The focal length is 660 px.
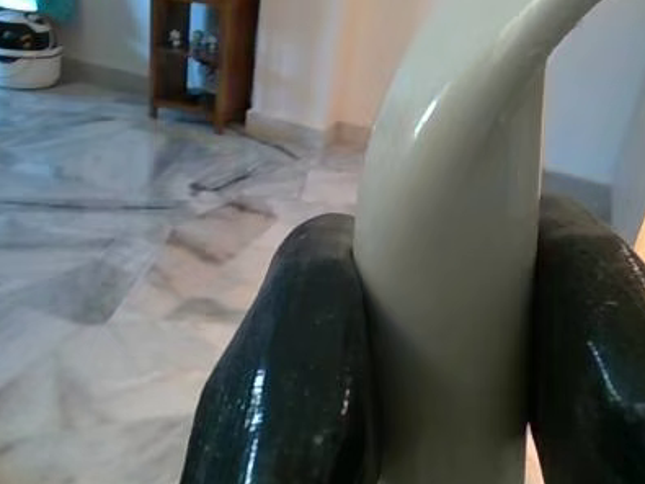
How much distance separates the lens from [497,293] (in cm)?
6.9

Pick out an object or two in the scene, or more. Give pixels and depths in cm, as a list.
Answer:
- dustpan handle (469,270): 6.6 cm

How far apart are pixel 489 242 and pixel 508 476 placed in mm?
37

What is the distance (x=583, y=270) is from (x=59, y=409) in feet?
3.851

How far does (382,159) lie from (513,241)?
0.016 m

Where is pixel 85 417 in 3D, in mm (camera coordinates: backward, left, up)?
(-1105, 386, -288)

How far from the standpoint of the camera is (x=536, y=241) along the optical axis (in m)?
0.072

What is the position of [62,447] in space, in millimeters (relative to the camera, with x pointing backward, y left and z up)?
(-1043, 399, -316)

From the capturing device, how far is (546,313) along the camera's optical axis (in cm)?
7.0

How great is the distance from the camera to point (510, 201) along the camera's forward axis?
0.215 feet

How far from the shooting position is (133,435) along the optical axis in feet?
3.541

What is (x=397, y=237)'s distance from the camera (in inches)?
2.65

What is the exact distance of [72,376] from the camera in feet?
3.902

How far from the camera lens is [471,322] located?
69 millimetres

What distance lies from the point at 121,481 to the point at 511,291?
1.041 m
